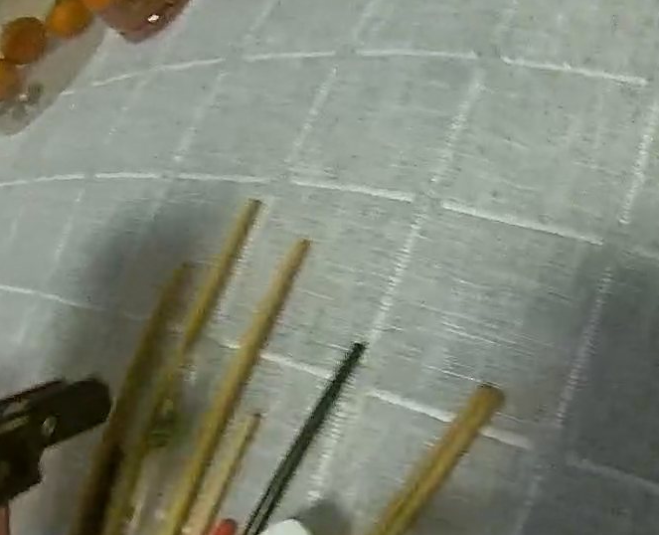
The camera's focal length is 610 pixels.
- the spot at 128,453 or the spot at 188,25 farther away: the spot at 188,25
- measured depth of the spot at 611,345: 17 cm
- camera distance the spot at 190,70 minus the spot at 539,424: 16 cm
- the spot at 122,457 distance from lens: 25 cm
- the spot at 421,87 range from camera: 25 cm
- the spot at 122,457 → the spot at 421,87 length: 20 cm
